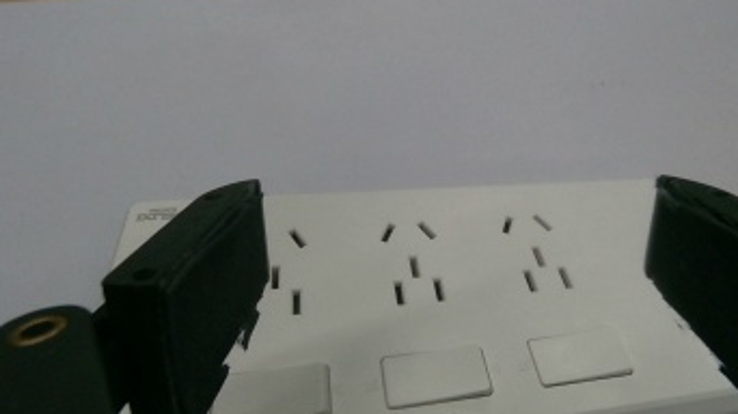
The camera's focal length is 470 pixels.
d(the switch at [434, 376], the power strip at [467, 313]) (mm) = 23
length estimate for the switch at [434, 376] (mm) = 29
